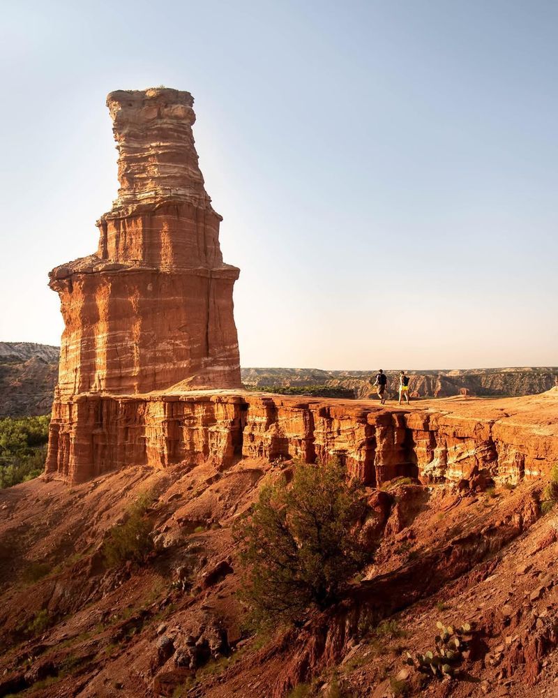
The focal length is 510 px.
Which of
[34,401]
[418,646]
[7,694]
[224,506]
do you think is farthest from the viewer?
[34,401]

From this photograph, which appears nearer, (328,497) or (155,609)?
(328,497)

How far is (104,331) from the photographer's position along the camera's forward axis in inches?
1304

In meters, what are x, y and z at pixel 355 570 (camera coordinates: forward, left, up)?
(13.93, -2.08, -6.04)

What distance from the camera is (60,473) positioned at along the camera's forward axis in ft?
112

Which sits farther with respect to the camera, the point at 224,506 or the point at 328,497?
the point at 224,506

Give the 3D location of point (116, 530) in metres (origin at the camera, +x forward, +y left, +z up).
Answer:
(22.34, 7.09, -7.92)

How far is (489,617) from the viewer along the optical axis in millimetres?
9953

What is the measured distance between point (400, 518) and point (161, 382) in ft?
67.1

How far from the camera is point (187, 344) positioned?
32.5 meters

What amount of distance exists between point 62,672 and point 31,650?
2991 millimetres

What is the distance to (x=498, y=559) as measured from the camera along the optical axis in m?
11.8

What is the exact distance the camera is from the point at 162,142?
34.5m

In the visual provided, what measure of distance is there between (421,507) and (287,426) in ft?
26.6

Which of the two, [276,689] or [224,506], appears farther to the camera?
[224,506]

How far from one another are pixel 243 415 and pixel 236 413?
360mm

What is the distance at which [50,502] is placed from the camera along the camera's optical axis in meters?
31.2

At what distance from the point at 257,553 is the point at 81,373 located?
2373 cm

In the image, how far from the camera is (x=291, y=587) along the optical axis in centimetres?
1352

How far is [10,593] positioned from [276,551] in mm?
16552

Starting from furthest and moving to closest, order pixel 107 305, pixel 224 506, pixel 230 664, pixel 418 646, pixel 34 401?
pixel 34 401 → pixel 107 305 → pixel 224 506 → pixel 230 664 → pixel 418 646

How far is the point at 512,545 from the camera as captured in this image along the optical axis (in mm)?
11867

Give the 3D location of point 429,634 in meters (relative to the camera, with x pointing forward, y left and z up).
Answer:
(10.55, -3.11, -5.90)
